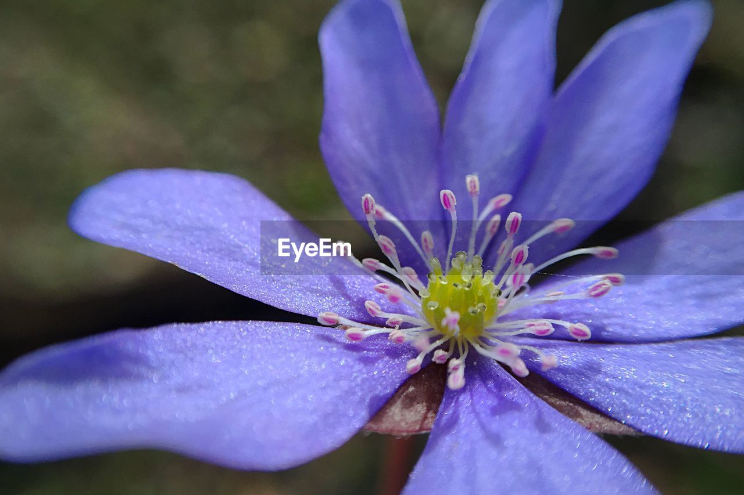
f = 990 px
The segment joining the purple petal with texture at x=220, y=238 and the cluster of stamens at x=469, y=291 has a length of 0.4 inches.
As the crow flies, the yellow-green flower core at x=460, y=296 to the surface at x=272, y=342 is 0.3 inches.
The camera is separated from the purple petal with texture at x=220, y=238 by 1.6 inches.
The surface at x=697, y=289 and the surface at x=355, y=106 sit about 0.7 inches from each other.
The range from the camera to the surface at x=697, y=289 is 1.7 inches.
